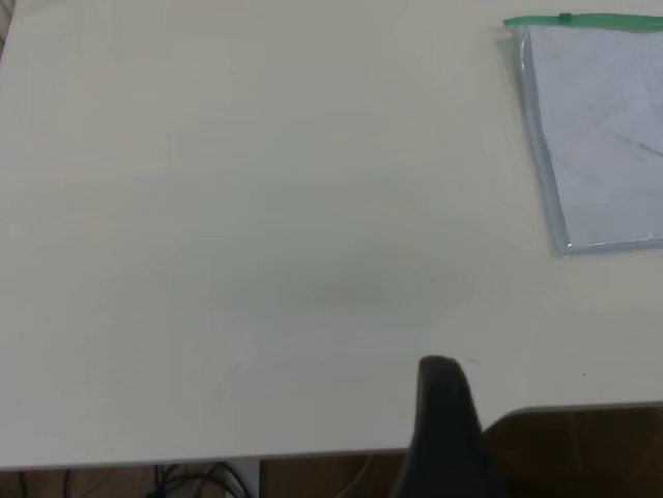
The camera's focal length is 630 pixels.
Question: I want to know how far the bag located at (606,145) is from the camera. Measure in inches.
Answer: That's 21.1in.

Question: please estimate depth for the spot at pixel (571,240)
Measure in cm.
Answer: Roughly 50.0cm.

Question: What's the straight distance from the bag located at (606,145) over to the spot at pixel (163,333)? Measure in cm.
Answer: 39.1cm or so.

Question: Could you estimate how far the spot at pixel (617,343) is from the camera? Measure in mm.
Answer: I'd estimate 460mm.

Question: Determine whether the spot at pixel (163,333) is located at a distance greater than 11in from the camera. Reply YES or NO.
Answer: YES

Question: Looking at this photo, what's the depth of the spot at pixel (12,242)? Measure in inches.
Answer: Approximately 20.5in.

